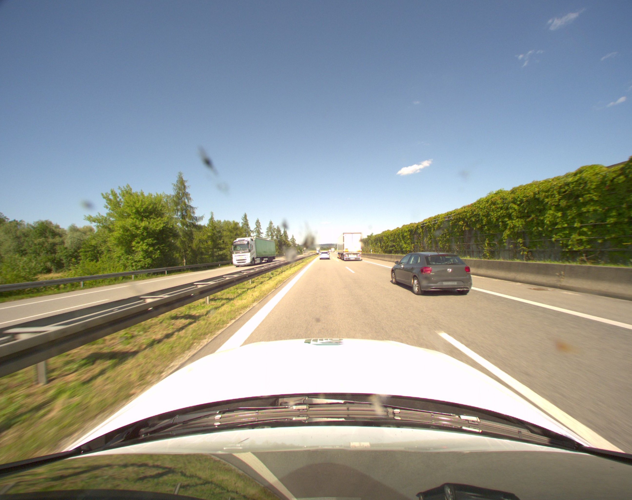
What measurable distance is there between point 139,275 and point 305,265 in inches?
642

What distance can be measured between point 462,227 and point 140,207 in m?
27.6

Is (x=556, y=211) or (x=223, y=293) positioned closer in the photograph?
(x=223, y=293)

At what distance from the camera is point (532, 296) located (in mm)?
7303

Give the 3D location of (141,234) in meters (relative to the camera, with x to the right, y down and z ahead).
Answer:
(-17.12, -1.30, 22.66)

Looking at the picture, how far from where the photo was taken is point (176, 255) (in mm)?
30497

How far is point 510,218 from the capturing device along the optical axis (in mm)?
13057

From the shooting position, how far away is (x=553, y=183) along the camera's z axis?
10349mm

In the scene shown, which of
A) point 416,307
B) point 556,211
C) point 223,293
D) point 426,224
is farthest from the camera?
point 426,224

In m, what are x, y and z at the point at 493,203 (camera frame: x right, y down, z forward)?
(10.20, -2.61, 13.91)

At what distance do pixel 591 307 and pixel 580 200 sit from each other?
590 centimetres

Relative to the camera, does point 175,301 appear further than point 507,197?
No

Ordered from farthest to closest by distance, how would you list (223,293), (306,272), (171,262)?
(171,262) > (306,272) > (223,293)

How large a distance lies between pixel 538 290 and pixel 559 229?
4321 mm

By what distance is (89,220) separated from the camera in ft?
148

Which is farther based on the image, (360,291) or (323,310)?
(360,291)

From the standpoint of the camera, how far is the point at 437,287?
6640 mm

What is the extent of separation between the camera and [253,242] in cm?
3280

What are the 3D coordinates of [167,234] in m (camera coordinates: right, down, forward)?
(-15.33, -1.40, 23.70)

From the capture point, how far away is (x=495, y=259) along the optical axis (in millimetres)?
13763

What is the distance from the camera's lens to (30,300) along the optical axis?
11251 mm

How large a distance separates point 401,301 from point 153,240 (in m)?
24.4

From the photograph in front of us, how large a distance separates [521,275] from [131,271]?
2976 centimetres
